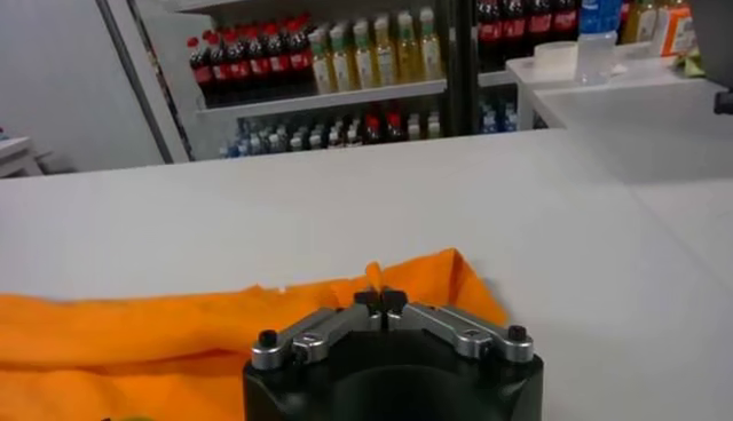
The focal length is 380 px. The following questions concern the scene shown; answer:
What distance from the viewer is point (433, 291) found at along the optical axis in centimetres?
27.4

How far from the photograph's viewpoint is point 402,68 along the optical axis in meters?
1.215

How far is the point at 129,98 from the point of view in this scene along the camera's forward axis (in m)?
1.986

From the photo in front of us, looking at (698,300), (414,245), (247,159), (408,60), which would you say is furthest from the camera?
(408,60)

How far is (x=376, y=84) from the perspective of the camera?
1.244 metres

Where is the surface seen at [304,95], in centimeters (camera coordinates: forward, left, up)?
(127.4, 22.4, 40.1)

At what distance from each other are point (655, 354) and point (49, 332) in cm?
45.7

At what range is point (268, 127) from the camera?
148.2 cm

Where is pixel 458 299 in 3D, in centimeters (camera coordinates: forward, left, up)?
(26.9, -6.3, -6.0)

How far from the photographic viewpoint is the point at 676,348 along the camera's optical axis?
8.98 inches

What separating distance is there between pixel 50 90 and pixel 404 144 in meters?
2.358

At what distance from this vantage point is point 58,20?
1827 mm

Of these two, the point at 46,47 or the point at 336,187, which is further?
the point at 46,47

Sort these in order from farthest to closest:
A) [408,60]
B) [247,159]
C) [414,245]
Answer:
[408,60], [247,159], [414,245]

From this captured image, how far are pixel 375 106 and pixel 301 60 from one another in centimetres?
31.3

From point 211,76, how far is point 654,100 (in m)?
1.260

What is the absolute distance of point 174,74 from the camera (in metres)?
1.761

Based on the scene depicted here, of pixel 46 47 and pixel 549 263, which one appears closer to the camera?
pixel 549 263

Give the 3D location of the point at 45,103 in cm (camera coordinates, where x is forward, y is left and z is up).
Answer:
(206.8, 179.0, 61.1)

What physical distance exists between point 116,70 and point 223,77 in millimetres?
1049

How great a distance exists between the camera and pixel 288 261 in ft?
1.198

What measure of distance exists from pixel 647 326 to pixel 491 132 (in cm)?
110.0

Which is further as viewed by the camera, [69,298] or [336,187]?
[336,187]
